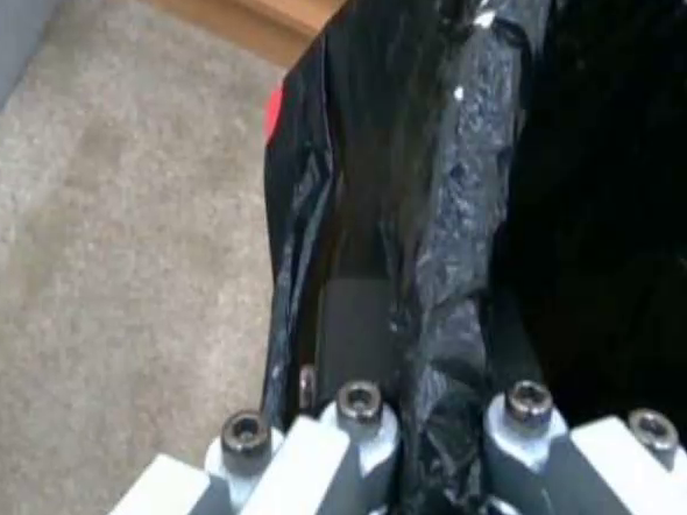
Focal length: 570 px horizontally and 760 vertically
Prompt: Compute the depth of the liner at (425, 315) in camera coordinates.
Options: 44mm | 205mm | 95mm
Response: 95mm

Prompt: For this image, determine the depth of pixel (128, 185).
Options: 609mm | 2880mm | 280mm | 1325mm
Response: 609mm

Prompt: Pixel (76, 211) and pixel (242, 53): which is further from the camera?
Options: pixel (76, 211) | pixel (242, 53)
Response: pixel (242, 53)

Prompt: What's the camera's distance to pixel (170, 259)?
Options: 576mm | 382mm | 254mm
Response: 576mm

